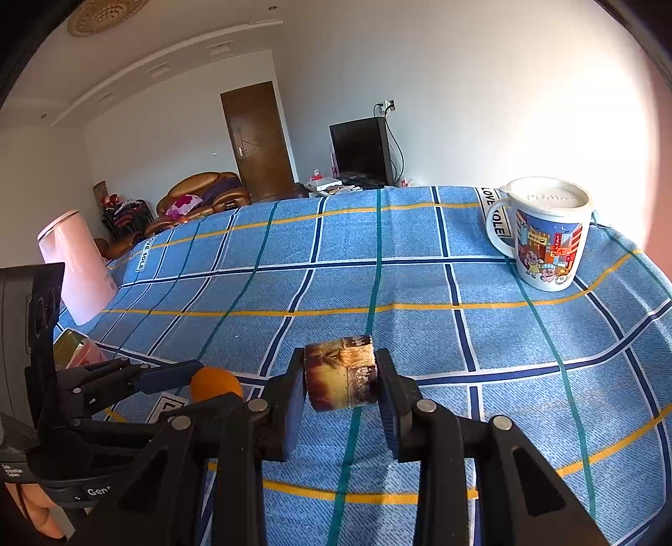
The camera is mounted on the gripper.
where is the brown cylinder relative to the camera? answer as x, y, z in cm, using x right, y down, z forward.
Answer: (0.1, 3.3, 10.2)
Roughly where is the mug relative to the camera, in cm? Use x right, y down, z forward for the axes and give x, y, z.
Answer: (18.2, -4.8, 16.9)
